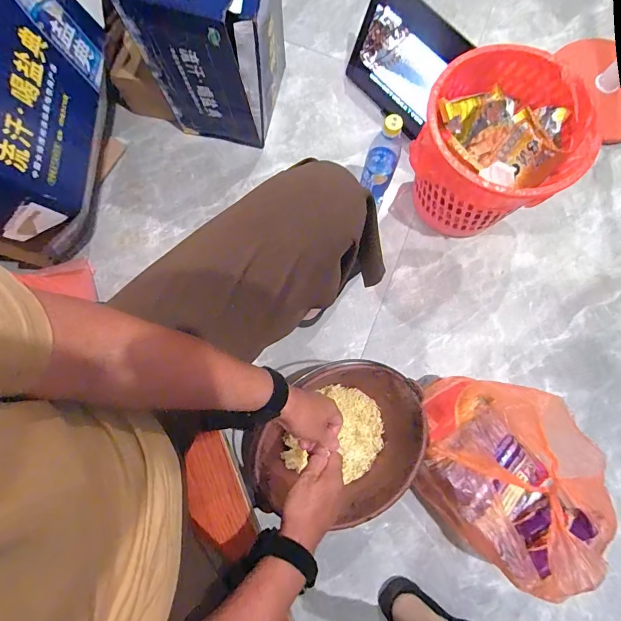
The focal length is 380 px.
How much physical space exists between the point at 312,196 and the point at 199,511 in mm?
419

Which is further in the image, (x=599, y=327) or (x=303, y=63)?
(x=303, y=63)

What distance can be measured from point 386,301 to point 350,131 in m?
0.428

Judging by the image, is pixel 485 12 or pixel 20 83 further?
pixel 485 12

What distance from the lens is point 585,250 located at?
2.823 ft

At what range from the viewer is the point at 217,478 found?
504 mm

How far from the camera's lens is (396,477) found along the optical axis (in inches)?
23.54

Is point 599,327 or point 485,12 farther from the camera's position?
point 485,12

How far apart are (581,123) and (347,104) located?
20.16 inches

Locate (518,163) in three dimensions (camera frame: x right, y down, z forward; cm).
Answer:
(36.4, -25.7, 66.7)

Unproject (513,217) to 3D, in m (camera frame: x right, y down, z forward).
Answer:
(0.462, -0.211, 0.869)

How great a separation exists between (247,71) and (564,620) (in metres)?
1.154

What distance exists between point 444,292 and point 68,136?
77.7 cm

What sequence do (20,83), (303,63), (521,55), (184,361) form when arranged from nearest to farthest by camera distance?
(184,361) < (20,83) < (521,55) < (303,63)

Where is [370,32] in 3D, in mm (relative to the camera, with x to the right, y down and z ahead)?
(134, -615, 845)

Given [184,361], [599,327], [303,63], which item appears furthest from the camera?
[303,63]

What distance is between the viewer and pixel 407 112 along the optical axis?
2.909 ft

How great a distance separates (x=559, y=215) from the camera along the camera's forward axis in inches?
34.52

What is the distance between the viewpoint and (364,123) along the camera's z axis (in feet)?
3.014

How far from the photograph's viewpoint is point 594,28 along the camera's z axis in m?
1.011

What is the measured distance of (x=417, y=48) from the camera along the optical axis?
78.9 centimetres

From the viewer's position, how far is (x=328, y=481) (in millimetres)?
456

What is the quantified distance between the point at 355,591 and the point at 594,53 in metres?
1.356
